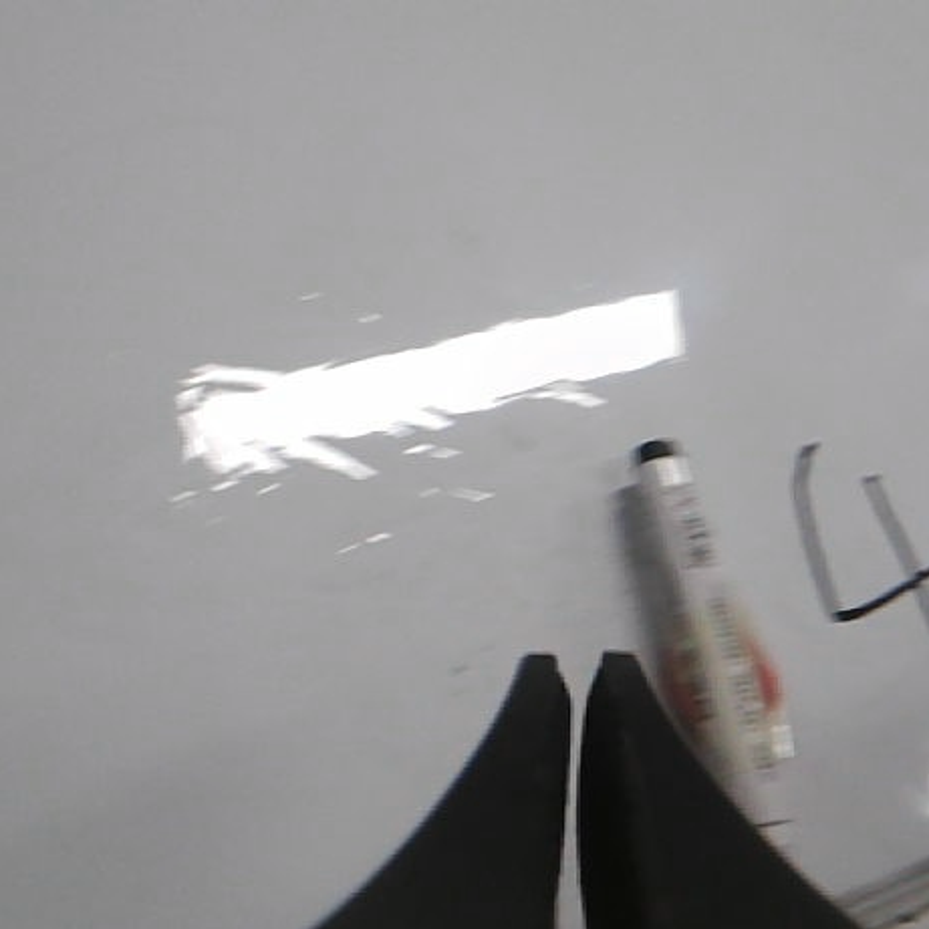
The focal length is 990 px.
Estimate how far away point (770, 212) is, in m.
0.36
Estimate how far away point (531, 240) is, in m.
0.33
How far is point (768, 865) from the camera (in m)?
0.07
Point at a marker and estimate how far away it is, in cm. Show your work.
Position in the image: (718, 674)
Edge pixels: (637, 486), (783, 833)
Size in the image = √((783 - 637)² + (833 - 486)²) = 376 px
Real size ≈ 9.9 cm
Depth = focal length × real size / size in the image = 990 × 9.9 / 376 = 26.1 cm
